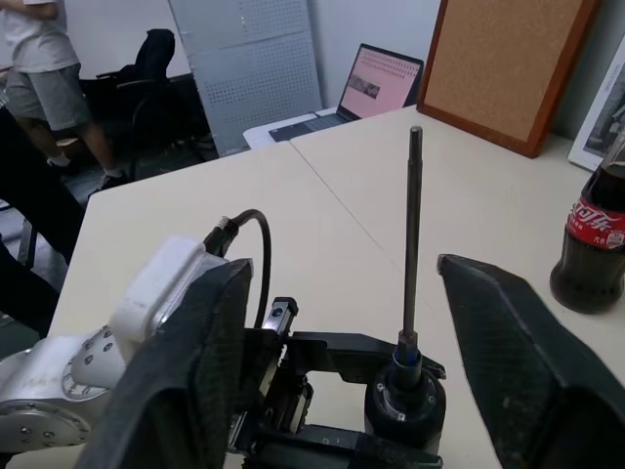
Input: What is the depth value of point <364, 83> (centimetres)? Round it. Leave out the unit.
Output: 113
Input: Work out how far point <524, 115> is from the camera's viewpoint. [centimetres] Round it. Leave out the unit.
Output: 59
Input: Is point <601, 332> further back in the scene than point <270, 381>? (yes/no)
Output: yes
